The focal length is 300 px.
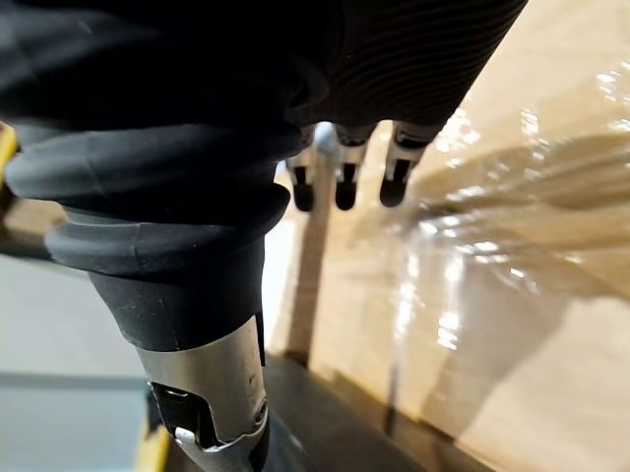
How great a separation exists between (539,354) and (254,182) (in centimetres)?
19.2

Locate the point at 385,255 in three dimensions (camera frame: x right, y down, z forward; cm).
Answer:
(6.9, 0.6, 26.9)

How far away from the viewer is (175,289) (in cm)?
6.5

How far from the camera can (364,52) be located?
0.208 feet

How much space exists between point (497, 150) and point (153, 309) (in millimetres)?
221

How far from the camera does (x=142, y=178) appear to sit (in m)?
0.049

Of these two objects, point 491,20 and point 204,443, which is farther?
point 204,443

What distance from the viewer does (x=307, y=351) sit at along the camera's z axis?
34.4cm

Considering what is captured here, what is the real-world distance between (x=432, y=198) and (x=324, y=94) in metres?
0.195

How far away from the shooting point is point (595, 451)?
0.144 m

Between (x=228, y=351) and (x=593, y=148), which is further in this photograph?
(x=593, y=148)

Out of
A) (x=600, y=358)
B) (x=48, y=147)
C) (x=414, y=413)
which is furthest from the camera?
(x=414, y=413)

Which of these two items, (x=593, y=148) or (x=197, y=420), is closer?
(x=197, y=420)

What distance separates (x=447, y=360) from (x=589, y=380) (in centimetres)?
7.8

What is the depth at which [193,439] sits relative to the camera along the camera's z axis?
3.71 inches

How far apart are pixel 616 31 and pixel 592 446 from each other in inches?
8.42

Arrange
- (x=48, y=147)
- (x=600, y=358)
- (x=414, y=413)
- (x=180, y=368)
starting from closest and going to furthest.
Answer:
(x=48, y=147) < (x=180, y=368) < (x=600, y=358) < (x=414, y=413)

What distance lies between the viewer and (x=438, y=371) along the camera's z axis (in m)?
0.217

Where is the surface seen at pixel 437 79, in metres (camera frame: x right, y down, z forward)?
(0.033, -0.043, 0.076)

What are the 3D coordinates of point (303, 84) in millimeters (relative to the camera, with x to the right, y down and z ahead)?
(-1, -32, 58)

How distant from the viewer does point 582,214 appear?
15.9 centimetres

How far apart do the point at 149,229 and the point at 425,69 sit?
0.072m

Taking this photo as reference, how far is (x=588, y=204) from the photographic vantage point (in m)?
0.158
